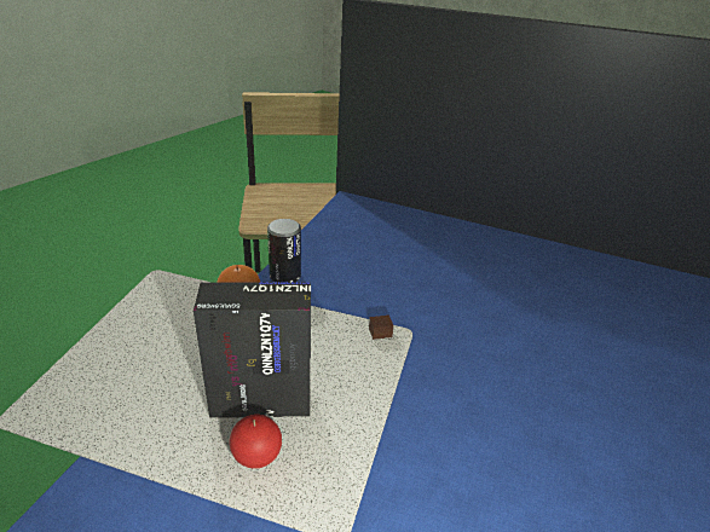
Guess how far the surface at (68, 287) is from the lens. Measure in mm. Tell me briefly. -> Maybe 2445 mm.
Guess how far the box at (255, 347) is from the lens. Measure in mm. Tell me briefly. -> Maybe 753 mm.
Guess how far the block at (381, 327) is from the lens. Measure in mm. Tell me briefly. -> Maybe 982 mm.
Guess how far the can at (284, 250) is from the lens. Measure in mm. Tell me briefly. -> Maybe 1064 mm.
